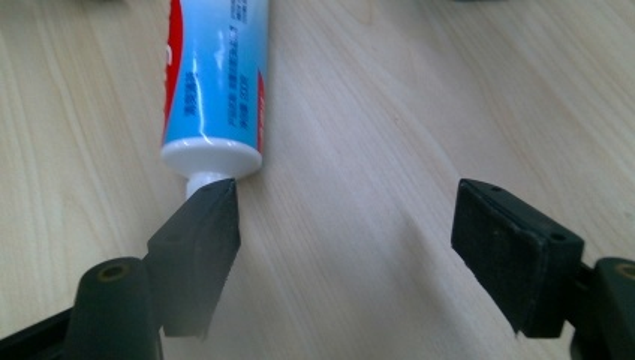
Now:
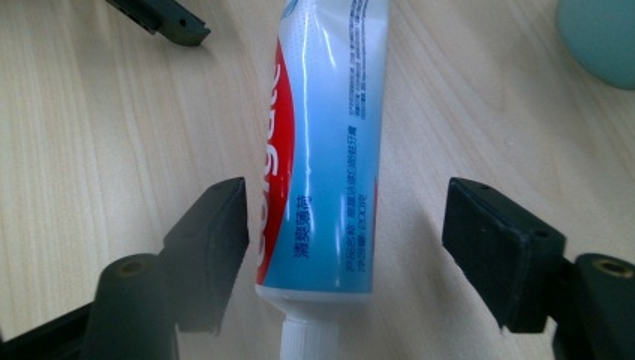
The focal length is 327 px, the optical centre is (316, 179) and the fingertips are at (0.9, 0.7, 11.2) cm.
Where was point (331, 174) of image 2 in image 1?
[214, 57]
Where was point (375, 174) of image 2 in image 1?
[258, 69]
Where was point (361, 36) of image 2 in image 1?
out of view
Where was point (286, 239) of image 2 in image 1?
[178, 105]
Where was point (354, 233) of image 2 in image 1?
[235, 100]
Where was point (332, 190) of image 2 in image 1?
[215, 68]
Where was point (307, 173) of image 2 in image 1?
[194, 56]
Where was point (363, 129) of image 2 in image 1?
[244, 31]
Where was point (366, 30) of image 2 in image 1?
out of view
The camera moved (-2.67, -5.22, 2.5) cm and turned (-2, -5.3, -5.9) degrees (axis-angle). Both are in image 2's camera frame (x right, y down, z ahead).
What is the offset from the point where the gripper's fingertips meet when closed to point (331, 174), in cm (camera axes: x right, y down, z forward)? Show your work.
In image 1: (214, 57)
Lens distortion: small
Corrected for the turn = (214, 57) rotated by (2, 5.3, 5.9) degrees = (259, 38)
Parallax in y = 38 - 174 = -136 px
Pixels from centre = 38 - 179 = -141 px
Depth = (focal length × move down - pixels from centre × move ahead) / parallax = (327 × (-5.22) - (-141) × 2.5) / (-136) = (-1706.94 - (-352.5)) / (-136) = -1354.44 / (-136) = 10.0 cm
Right of the camera = (x - centre x) × depth / focal length = (331 - 316) × 10.0 / 327 = 0.5 cm
Down from the camera = (y - centre y) × depth / focal length = (174 - 179) × 10.0 / 327 = -0.2 cm
From the fingertips = (right, down, depth) - fingertips = (0.5, -0.2, 10.0) - (0.9, 0.7, 11.2) = (-0.4, -0.9, -1.2) cm
Would closing now pinch that exact spot? maybe
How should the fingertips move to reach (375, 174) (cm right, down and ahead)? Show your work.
In image 1: (258, 69)
Lens distortion: small
Corrected for the turn = (258, 69) rotated by (2, 5.3, 5.9) degrees = (300, 54)
Parallax in y = 54 - 174 = -120 px
Pixels from centre = 54 - 179 = -125 px
Depth = (focal length × move down - pixels from centre × move ahead) / parallax = (327 × (-5.22) - (-125) × 2.5) / (-120) = (-1706.94 - (-312.5)) / (-120) = -1394.44 / (-120) = 11.6 cm
Right of the camera = (x - centre x) × depth / focal length = (375 - 316) × 11.6 / 327 = 2.1 cm
Down from the camera = (y - centre y) × depth / focal length = (174 - 179) × 11.6 / 327 = -0.2 cm
From the fingertips = (right, down, depth) - fingertips = (2.1, -0.2, 11.6) - (0.9, 0.7, 11.2) = (1.2, -0.9, 0.4) cm
Would closing now pinch that exact spot? maybe
